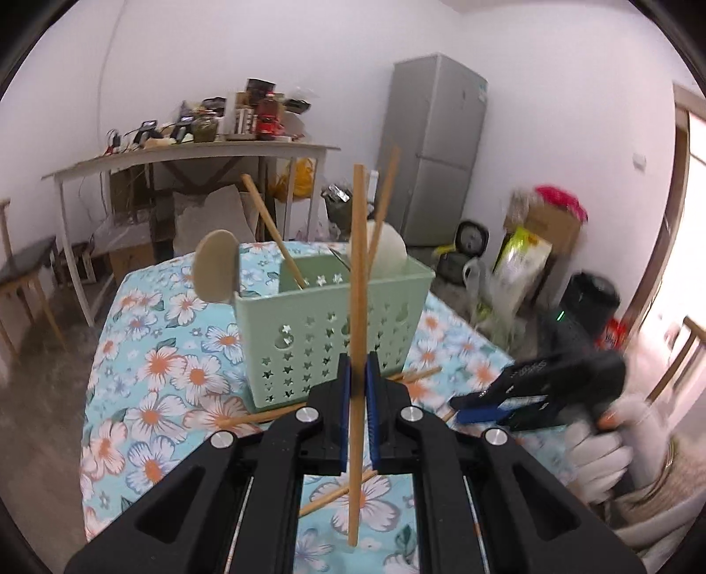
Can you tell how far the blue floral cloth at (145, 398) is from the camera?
approximately 20.0 cm
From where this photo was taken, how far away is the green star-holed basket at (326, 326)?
approximately 21.5 cm
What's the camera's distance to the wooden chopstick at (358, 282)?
approximately 10.2 cm
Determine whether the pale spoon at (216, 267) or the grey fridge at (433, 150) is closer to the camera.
the pale spoon
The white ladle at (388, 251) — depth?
approximately 26.8 cm
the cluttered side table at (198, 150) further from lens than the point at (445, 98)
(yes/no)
no
